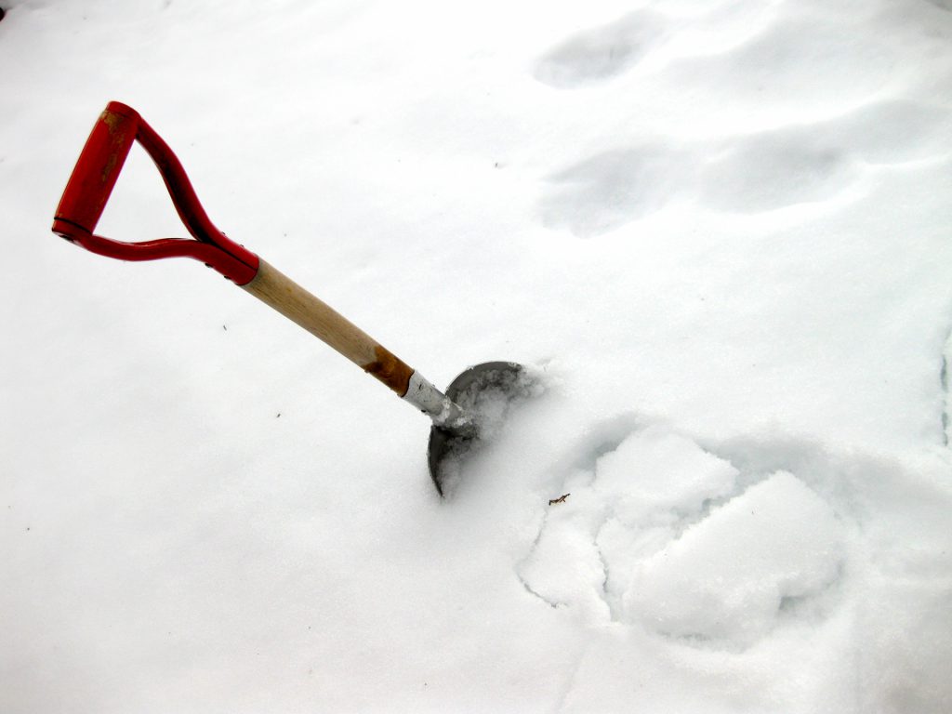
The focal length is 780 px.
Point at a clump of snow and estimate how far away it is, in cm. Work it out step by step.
Location: (741, 565)
Edges: (640, 619), (834, 516)
Span in pixels = sqrt((834 - 640)**2 + (619 - 516)**2) = 220 px
Real span ~ 27.0 cm
Depth = focal length * real span / span in pixels = 780 * 27.0 / 220 = 95.7 cm
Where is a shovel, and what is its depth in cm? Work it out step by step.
Location: (270, 284)
Edges: (79, 159), (482, 429)
Span in pixels = sqrt((482 - 79)**2 + (429 - 159)**2) = 485 px
Real span ~ 50.4 cm
Depth = focal length * real span / span in pixels = 780 * 50.4 / 485 = 81.1 cm
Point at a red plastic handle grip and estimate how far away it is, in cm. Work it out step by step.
Location: (178, 186)
Edges: (81, 153), (250, 281)
Span in pixels = sqrt((250 - 81)**2 + (281 - 153)**2) = 212 px
Real span ~ 19.4 cm
Depth = focal length * real span / span in pixels = 780 * 19.4 / 212 = 71.4 cm
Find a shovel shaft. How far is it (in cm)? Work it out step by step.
Location: (354, 346)
Edges: (257, 273), (470, 429)
Span in pixels = sqrt((470 - 257)**2 + (429 - 273)**2) = 264 px
Real span ~ 30.4 cm
Depth = focal length * real span / span in pixels = 780 * 30.4 / 264 = 89.8 cm
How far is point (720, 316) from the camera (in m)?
1.16
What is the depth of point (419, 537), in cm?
109.8
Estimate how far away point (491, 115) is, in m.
1.56
